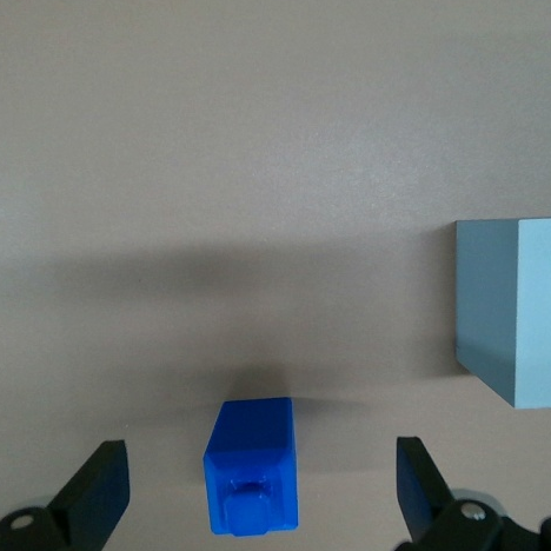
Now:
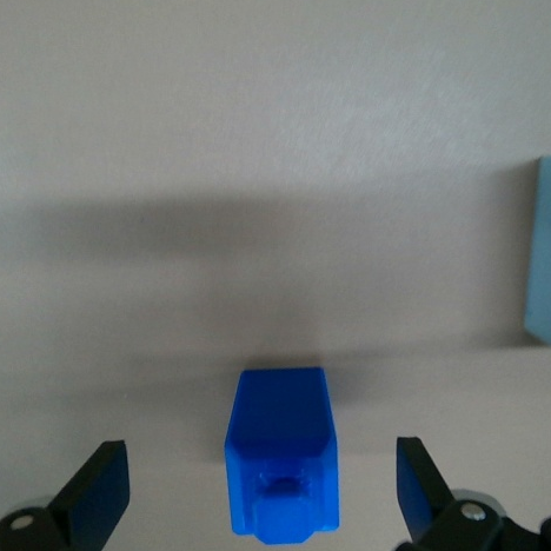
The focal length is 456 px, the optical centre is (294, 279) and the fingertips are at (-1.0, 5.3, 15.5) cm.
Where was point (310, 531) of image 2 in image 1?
[270, 525]
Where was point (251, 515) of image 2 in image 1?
[224, 514]
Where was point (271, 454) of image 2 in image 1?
[240, 464]
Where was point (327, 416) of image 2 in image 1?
[289, 433]
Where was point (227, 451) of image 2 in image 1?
[205, 462]
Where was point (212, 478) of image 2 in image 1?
[197, 496]
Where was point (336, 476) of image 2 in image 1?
[293, 482]
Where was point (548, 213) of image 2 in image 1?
[463, 266]
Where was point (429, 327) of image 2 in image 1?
[376, 361]
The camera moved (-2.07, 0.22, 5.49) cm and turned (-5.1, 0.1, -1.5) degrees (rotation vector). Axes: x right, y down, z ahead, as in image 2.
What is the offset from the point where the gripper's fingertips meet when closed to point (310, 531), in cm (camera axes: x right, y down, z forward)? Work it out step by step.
Same point in image 1: (270, 525)
Lens distortion: small
Corrected for the turn = (270, 525) rotated by (5.1, -0.1, 1.5) degrees = (265, 474)
Parallax in y = 474 - 531 = -57 px
Pixels from centre = 474 - 279 = 195 px
Depth = (focal length * move down - pixels from centre * move ahead) / parallax = (456 * 0.22 - 195 * 5.49) / (-57) = (100.32 - 1070.55) / (-57) = -970.23 / (-57) = 17.0 cm
Right of the camera = (x - centre x) * depth / focal length = (310 - 294) * 17.0 / 456 = 0.6 cm
Down from the camera = (y - centre y) * depth / focal length = (531 - 279) * 17.0 / 456 = 9.4 cm
From the fingertips = (right, down, depth) - fingertips = (0.6, 9.4, 17.0) - (-1.0, 5.3, 15.5) = (1.6, 4.1, 1.5) cm
Would the fingertips close on that exact spot? no
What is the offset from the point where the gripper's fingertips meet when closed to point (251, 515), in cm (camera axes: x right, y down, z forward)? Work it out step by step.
Same point in image 1: (224, 514)
Lens distortion: small
Corrected for the turn = (224, 514) rotated by (5.1, -0.1, 1.5) degrees = (221, 463)
Parallax in y = 463 - 515 = -52 px
Pixels from centre = 463 - 279 = 184 px
Depth = (focal length * move down - pixels from centre * move ahead) / parallax = (456 * 0.22 - 184 * 5.49) / (-52) = (100.32 - 1010.16) / (-52) = -909.84 / (-52) = 17.5 cm
Right of the camera = (x - centre x) * depth / focal length = (251 - 294) * 17.5 / 456 = -1.7 cm
Down from the camera = (y - centre y) * depth / focal length = (515 - 279) * 17.5 / 456 = 9.1 cm
From the fingertips = (right, down, depth) - fingertips = (-1.7, 9.1, 17.5) - (-1.0, 5.3, 15.5) = (-0.7, 3.8, 2.0) cm
Would the fingertips close on that exact spot? no
